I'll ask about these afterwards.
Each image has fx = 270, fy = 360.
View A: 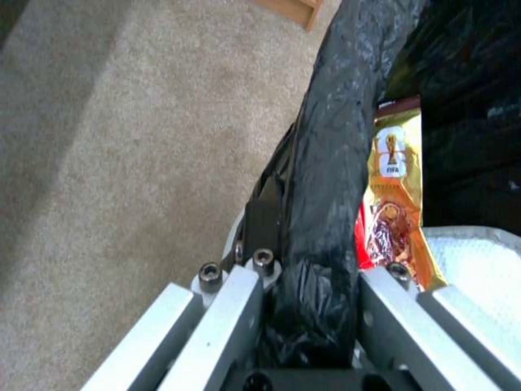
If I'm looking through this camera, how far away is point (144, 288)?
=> 447 mm.
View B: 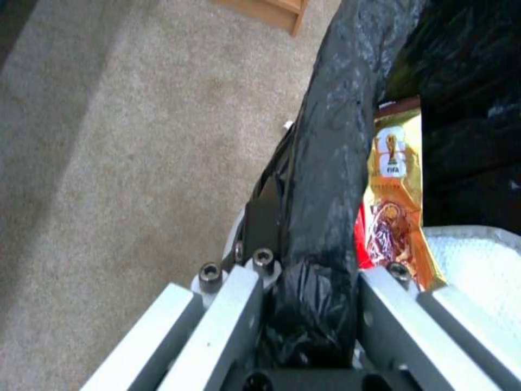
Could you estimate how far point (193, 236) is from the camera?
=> 524 mm.
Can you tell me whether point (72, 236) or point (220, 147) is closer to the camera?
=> Point (72, 236).
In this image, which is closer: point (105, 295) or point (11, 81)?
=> Point (105, 295).
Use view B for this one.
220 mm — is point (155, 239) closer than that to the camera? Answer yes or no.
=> No.
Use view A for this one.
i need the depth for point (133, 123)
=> 530 mm.
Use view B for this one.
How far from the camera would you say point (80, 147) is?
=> 516 mm.
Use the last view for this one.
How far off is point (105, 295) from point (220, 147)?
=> 314 mm.
